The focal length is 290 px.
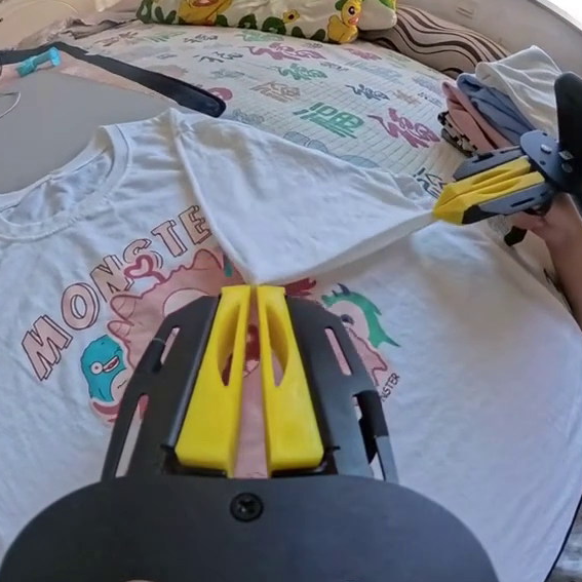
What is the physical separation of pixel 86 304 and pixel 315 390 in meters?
0.223

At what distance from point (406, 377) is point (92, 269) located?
0.289 meters

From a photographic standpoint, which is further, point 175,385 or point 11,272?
point 11,272

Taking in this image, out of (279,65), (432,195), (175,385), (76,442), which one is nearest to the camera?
(175,385)

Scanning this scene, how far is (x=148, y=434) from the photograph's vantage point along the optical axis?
61mm

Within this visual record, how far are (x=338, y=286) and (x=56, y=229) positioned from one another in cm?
30.0

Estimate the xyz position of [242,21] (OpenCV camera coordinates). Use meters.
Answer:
(-0.159, -1.101, 0.852)

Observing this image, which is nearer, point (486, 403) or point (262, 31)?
point (486, 403)

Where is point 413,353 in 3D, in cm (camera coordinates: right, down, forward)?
(10.3, 5.2, 23.0)

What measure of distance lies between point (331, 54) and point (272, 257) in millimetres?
884

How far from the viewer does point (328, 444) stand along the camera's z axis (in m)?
0.065

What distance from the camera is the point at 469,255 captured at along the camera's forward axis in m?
0.309

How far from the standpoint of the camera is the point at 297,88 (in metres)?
0.520

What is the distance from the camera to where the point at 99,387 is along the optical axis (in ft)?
0.582

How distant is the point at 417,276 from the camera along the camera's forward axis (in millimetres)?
273

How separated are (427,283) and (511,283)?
0.458ft

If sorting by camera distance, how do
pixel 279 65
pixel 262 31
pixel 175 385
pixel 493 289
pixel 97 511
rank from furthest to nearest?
pixel 262 31 → pixel 279 65 → pixel 493 289 → pixel 175 385 → pixel 97 511

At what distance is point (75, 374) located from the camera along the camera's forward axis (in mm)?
175

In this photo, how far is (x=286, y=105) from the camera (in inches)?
18.76

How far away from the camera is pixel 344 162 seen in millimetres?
345

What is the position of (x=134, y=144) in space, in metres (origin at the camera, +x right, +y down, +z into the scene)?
(-0.214, -0.206, 0.332)

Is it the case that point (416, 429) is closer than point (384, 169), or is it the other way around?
point (416, 429)

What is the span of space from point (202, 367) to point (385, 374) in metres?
0.176
